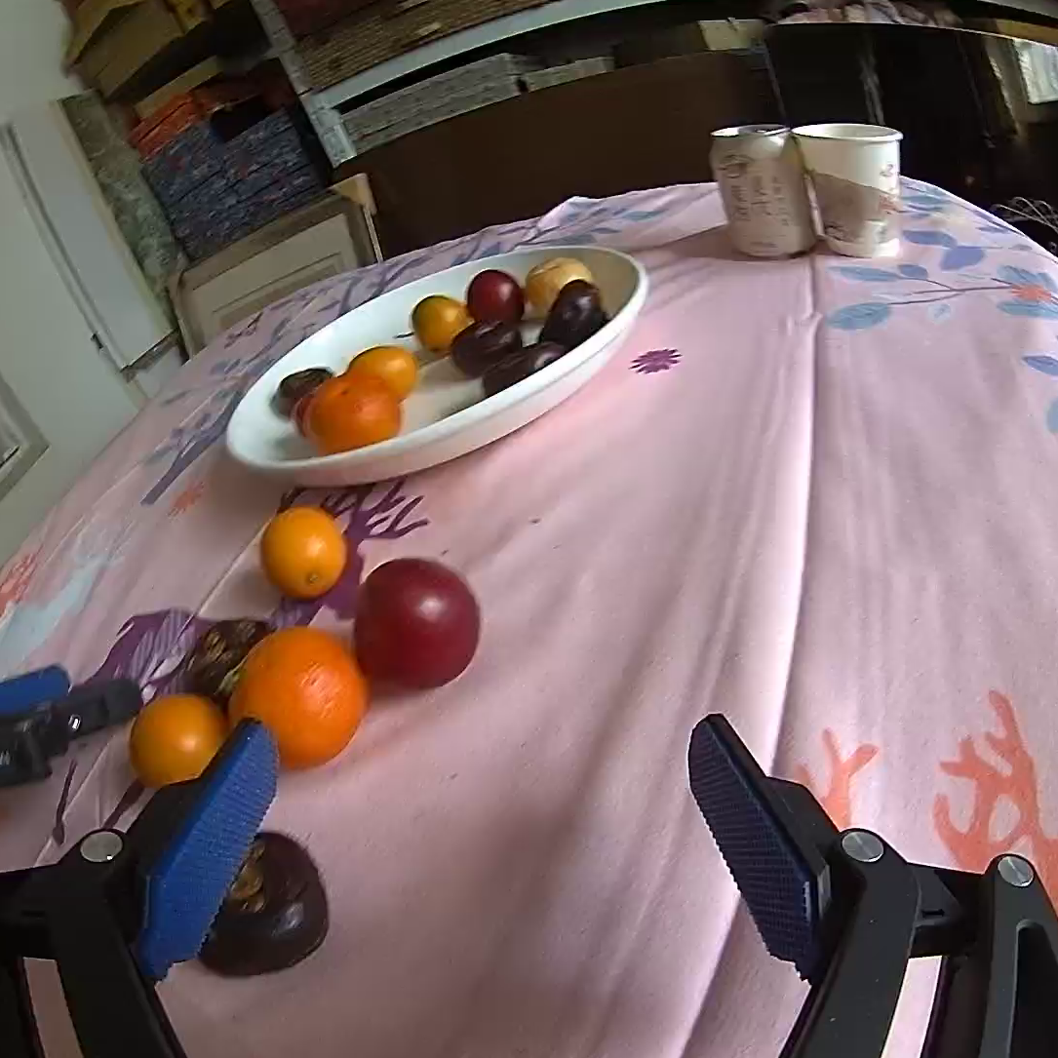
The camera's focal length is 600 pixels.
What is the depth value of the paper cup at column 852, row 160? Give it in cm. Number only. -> 24.5
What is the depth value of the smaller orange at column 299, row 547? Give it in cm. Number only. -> 22.6
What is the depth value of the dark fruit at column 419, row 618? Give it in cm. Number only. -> 16.7
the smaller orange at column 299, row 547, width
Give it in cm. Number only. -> 3.4
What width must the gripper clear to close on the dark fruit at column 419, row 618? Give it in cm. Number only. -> 3.7
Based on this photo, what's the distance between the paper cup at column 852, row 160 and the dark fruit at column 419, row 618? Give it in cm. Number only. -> 35.4
